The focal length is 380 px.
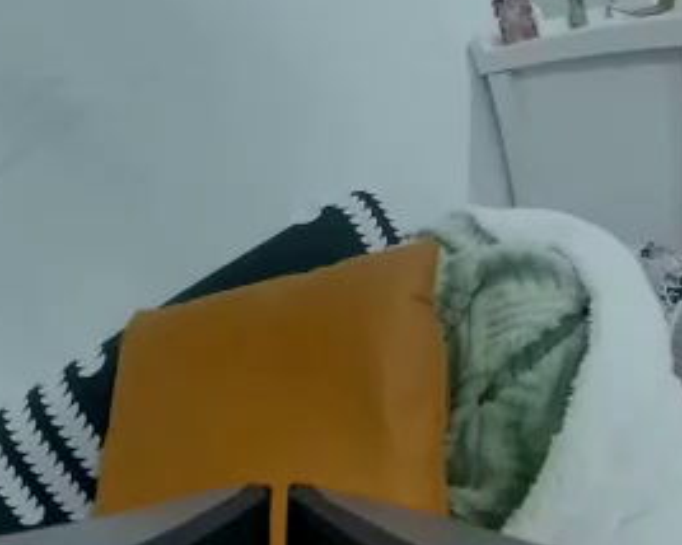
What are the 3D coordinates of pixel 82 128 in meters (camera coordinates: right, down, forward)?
(-0.342, -0.201, 0.436)

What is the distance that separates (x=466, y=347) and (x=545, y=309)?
0.071 meters

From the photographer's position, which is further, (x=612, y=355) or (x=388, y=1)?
(x=388, y=1)

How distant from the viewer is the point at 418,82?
0.731 metres

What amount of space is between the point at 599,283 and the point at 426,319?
14.6cm

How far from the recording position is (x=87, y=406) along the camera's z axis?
0.431m

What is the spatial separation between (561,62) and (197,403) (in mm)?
861

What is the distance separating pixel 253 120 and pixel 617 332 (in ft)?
1.755

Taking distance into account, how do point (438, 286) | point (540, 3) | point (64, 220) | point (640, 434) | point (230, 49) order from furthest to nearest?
point (540, 3) → point (230, 49) → point (64, 220) → point (438, 286) → point (640, 434)

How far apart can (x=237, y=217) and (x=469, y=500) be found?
485 millimetres

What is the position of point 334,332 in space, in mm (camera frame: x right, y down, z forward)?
(-5, 50, 320)

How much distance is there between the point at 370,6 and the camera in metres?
0.645

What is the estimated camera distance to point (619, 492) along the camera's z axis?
0.226 meters

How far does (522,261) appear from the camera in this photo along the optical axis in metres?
0.338

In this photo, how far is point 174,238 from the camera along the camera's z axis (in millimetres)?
530

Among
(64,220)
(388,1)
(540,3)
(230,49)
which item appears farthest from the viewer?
(540,3)

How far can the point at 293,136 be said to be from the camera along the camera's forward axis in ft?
1.996

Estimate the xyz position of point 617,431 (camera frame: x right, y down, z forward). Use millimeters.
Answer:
(200, 109, 236)

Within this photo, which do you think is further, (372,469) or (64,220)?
(64,220)

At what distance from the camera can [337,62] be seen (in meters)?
0.628

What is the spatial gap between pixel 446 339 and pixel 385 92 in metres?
0.535

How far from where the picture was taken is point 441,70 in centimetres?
75.8

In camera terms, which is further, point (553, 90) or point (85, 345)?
point (553, 90)
